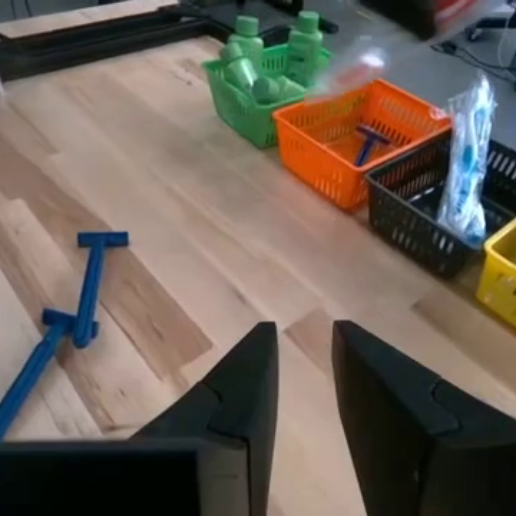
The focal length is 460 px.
If I poke the orange bin at (x=406, y=128) on its left side, will it slide toward the centre of the photo?
1) yes 2) no
Answer: 2
If I push the black slotted plastic bin at (x=406, y=181) from its right side, will it move away from the centre or toward the centre of the photo?
1) toward the centre 2) away from the centre
Answer: 1
